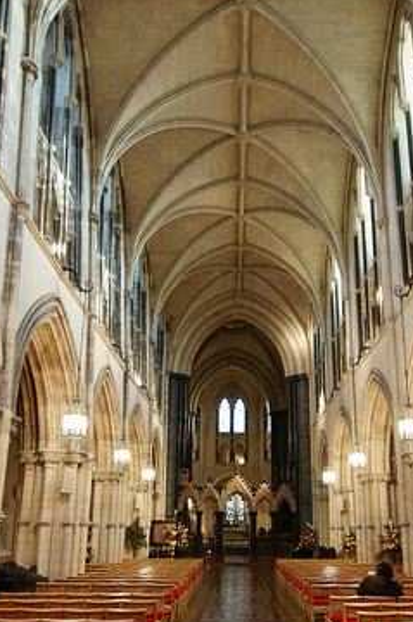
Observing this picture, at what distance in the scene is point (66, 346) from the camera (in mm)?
13759

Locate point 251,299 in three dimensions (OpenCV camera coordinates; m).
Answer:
(2.65, -0.54, 34.34)

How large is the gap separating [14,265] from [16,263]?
0.06 meters

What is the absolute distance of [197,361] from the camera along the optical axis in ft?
138

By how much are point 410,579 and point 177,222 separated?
19.0 metres

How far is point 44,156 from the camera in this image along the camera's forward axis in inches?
536

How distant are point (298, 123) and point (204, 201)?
5.98 meters

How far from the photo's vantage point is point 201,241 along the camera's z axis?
1094 inches

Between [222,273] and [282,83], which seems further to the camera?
[222,273]

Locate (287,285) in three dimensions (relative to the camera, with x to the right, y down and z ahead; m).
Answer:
(4.43, -1.25, 31.92)

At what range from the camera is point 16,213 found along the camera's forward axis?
1073cm

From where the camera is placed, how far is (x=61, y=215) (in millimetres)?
14607

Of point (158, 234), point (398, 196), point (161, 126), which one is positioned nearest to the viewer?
point (398, 196)

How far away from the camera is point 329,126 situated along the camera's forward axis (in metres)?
18.9

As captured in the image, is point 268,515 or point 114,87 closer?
point 114,87

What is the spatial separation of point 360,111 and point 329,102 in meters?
1.12

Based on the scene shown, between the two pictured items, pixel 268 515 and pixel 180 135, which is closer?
pixel 180 135

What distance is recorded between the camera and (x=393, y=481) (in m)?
18.7

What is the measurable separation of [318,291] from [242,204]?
524cm

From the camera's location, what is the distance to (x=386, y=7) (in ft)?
52.5

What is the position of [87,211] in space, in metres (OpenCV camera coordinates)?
(-3.24, -2.63, 16.81)

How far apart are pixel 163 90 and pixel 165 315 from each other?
16.3 m

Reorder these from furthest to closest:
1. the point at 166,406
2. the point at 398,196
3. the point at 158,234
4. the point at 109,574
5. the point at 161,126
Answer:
the point at 166,406 > the point at 158,234 > the point at 161,126 > the point at 398,196 > the point at 109,574
